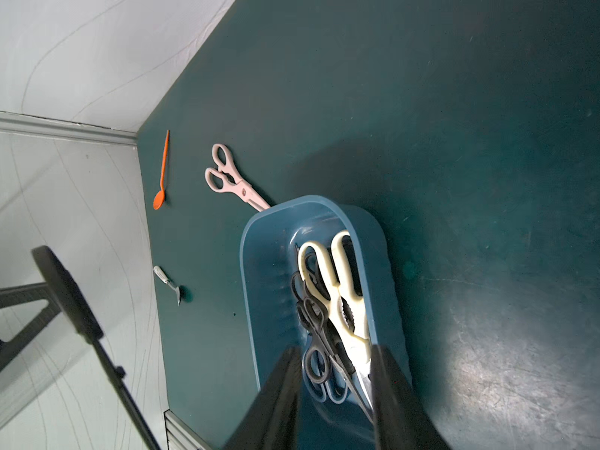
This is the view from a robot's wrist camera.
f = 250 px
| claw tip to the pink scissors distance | 33.3 centimetres. |
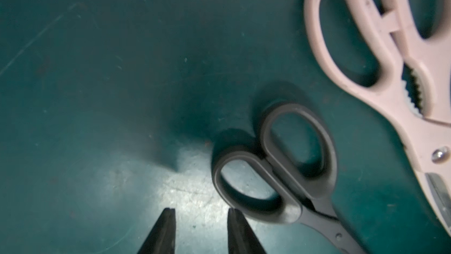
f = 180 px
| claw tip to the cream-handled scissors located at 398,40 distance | 13.7 centimetres. |
